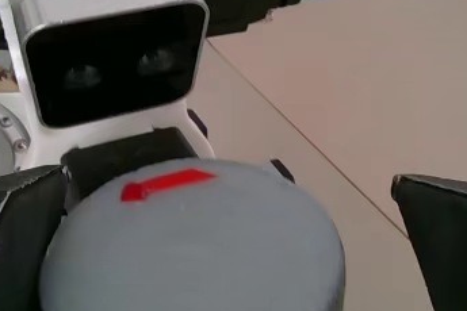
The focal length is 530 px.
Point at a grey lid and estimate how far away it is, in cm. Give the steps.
Position in the image: (191, 269)
Opposite edges: (41, 290), (343, 290)
Apparent size = 343 - 41 = 302 px
Real size ~ 4.7 cm
Depth = focal length * real size / apparent size = 530 * 4.7 / 302 = 8.2 cm
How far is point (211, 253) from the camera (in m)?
0.09
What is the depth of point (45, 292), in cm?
8.3
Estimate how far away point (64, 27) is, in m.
0.11
